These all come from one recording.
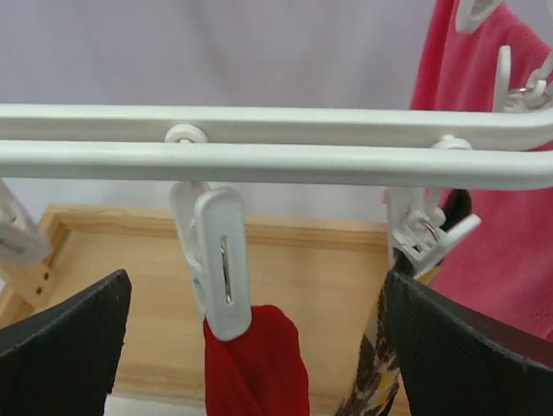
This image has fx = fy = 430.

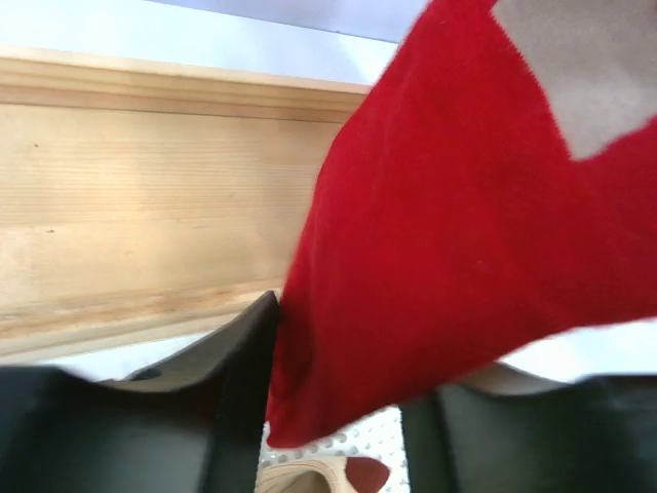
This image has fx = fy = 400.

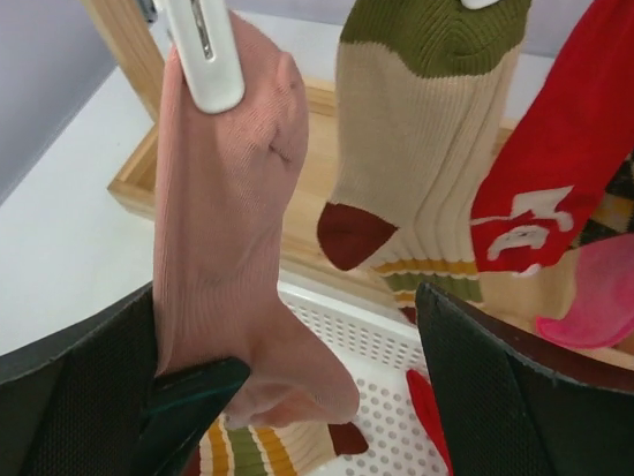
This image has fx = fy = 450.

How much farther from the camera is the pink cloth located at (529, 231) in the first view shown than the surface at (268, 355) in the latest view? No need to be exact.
10 cm

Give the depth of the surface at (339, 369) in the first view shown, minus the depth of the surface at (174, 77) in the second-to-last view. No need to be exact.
14 cm

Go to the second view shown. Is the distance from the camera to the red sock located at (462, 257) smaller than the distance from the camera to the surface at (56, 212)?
yes

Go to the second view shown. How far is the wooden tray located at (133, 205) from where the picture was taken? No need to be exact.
33 cm

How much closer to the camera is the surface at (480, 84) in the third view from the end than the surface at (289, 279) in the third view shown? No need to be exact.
18 cm

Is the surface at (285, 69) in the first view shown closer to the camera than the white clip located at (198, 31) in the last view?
no

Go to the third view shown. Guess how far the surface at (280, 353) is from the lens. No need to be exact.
17 cm

